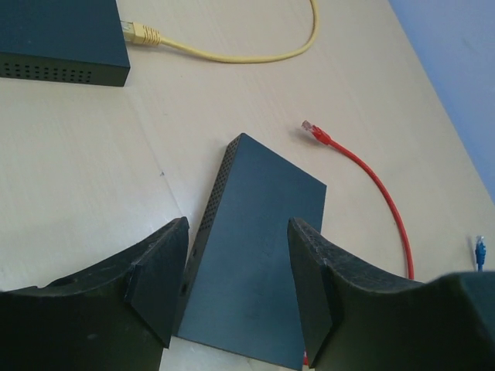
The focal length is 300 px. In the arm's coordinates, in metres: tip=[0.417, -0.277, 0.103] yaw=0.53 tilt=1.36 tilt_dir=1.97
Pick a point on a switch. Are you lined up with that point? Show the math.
Switch: pixel (263, 247)
Going straight down, the gripper lands at: (179, 255)
Offset right in the picture ≈ 0.057 m
Offset up in the picture ≈ 0.007 m
Picture right, in the arm's axes = (cos(yaw), sin(yaw)) = (cos(0.53), sin(0.53)) = (0.863, 0.506)
Picture up, in the arm's axes = (-sin(yaw), cos(yaw)) = (-0.506, 0.863)
Move = offset right × picture right + offset up × picture up = 0.057 × (0.863, 0.506) + 0.007 × (-0.506, 0.863) = (0.046, 0.035) m
Goal = tip + move = (0.417, -0.277) + (0.046, 0.035) = (0.463, -0.242) m
Length of the move = √(0.046² + 0.035²) = 0.058 m
Lined up (within 0.02 m)? 0.058 ≥ 0.02, so no
